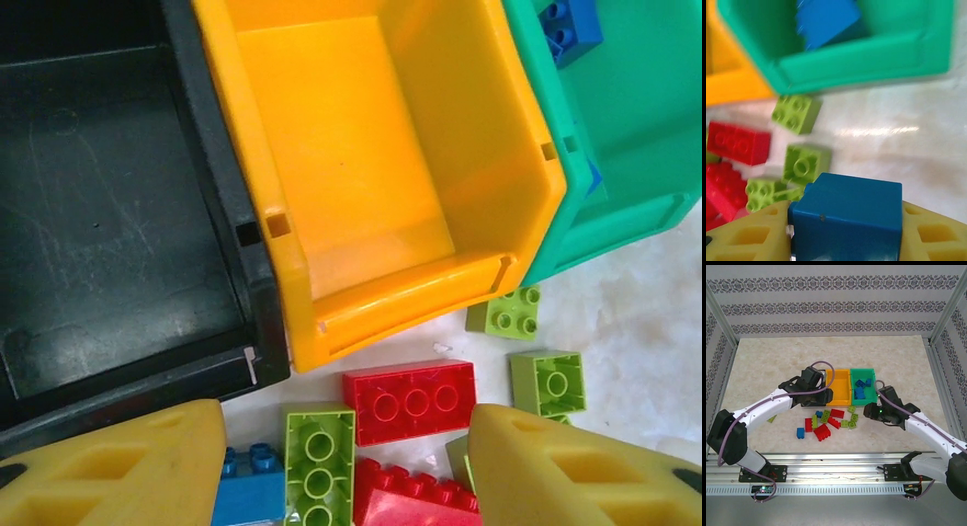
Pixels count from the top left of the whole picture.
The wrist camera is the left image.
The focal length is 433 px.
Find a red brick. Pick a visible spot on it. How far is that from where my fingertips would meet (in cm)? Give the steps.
Where the fingertips would meet: at (347, 423), depth ≈ 9.4 cm
Red brick: at (408, 400), depth ≈ 21.0 cm
Ahead = object depth - fingertip depth = 21.0 - 9.4 = 11.6 cm
Right of the fingertips ≈ 3.1 cm
Down from the fingertips ≈ 3.1 cm
Straight-line distance = √(ahead² + right² + down²) = √(11.6² + 3.1² + 3.1²) = 12.4 cm
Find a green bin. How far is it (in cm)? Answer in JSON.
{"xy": [615, 176], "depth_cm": 27.1}
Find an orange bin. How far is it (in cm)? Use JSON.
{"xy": [362, 164], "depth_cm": 23.1}
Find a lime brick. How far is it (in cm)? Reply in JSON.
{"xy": [319, 461], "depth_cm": 19.7}
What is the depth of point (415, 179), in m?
0.24
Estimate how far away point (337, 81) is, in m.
0.23
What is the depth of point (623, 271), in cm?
28.0
